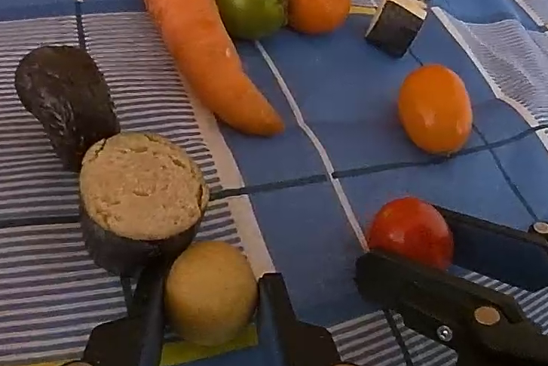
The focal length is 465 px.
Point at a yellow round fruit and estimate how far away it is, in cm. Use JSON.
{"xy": [209, 291], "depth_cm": 10.7}
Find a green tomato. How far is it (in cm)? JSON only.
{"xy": [250, 2], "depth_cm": 18.9}
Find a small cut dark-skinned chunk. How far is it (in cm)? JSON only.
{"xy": [397, 25], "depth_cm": 20.8}
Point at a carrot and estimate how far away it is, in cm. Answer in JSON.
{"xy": [204, 45], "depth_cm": 17.1}
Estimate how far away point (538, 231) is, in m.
0.121
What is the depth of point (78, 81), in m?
0.127
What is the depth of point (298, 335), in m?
0.091
